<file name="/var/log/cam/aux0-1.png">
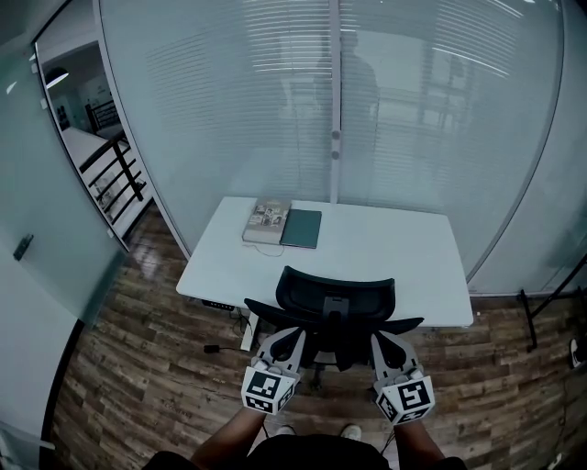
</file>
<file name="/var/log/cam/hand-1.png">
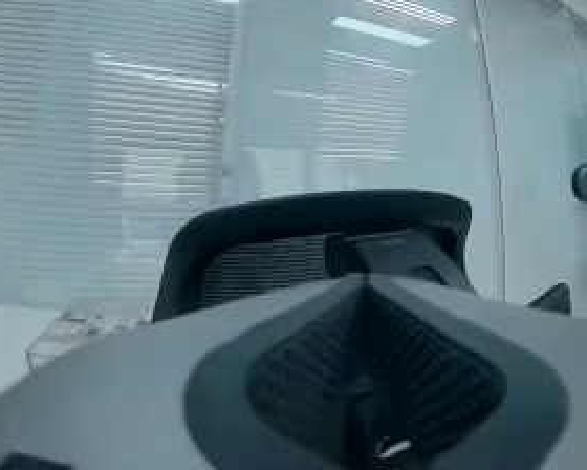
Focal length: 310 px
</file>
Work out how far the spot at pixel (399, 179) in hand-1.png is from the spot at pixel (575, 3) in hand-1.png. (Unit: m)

Approximately 2.18 m.

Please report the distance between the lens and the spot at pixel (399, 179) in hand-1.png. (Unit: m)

1.01 m, roughly.

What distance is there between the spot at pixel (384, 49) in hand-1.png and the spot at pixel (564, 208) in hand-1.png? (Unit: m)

That's roughly 1.32 m.

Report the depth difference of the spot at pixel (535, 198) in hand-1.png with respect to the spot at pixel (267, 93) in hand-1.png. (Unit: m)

0.38 m behind.

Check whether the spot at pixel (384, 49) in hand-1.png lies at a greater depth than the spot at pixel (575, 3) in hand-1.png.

No

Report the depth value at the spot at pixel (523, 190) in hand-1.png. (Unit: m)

1.20 m from the camera.

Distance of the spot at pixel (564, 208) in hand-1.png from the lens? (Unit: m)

The spot at pixel (564, 208) in hand-1.png sits about 1.33 m away.

